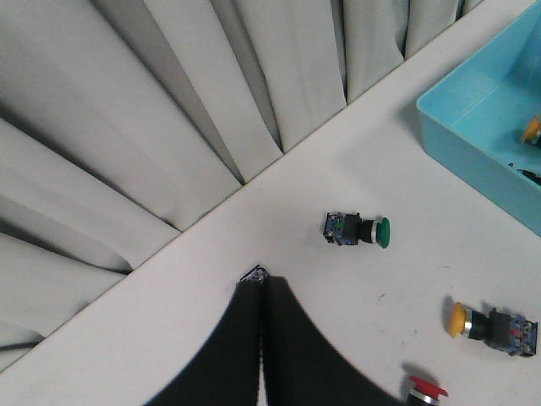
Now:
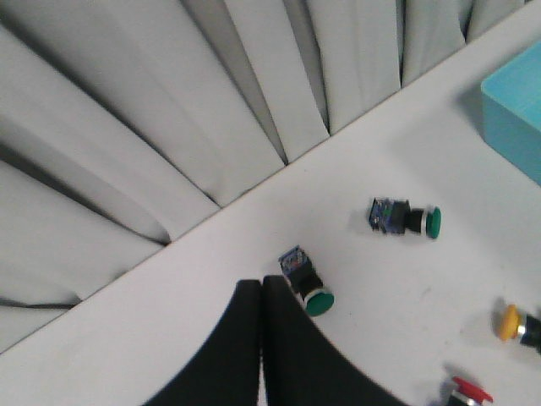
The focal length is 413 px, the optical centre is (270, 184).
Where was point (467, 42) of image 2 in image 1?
[405, 59]
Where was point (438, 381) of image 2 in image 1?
[397, 380]
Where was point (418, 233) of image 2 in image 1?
[370, 242]
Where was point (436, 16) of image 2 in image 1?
[371, 38]
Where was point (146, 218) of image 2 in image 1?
[105, 250]
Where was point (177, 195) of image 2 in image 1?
[135, 225]
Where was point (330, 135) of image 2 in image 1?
[284, 154]
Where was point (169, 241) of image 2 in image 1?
[130, 270]
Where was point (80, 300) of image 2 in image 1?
[43, 337]
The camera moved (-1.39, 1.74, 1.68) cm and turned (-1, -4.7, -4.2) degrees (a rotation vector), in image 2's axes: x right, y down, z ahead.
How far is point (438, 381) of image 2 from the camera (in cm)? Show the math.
In image 1: (397, 380)
Lens distortion: small
With the camera's turn undone = (397, 380) rotated by (1, 4.7, 4.2) degrees = (419, 387)
Disparity in x = 419 - 438 = -19 px
Pixels from centre = 419 - 270 = 149 px
Depth = (focal length * move right - pixels from centre * move ahead) / disparity = (413 * (-1.39) - 149 * 1.68) / (-19) = (-574.07 - 250.32) / (-19) = -824.39 / (-19) = 43.4 cm
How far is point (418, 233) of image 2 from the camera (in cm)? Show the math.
In image 1: (370, 242)
Lens distortion: small
With the camera's turn undone = (370, 242) rotated by (1, 4.7, 4.2) degrees = (402, 244)
Disparity in x = 402 - 418 = -16 px
Pixels from centre = 402 - 270 = 132 px
Depth = (focal length * move right - pixels from centre * move ahead) / disparity = (413 * (-1.39) - 132 * 1.68) / (-16) = (-574.07 - 221.76) / (-16) = -795.83 / (-16) = 49.7 cm
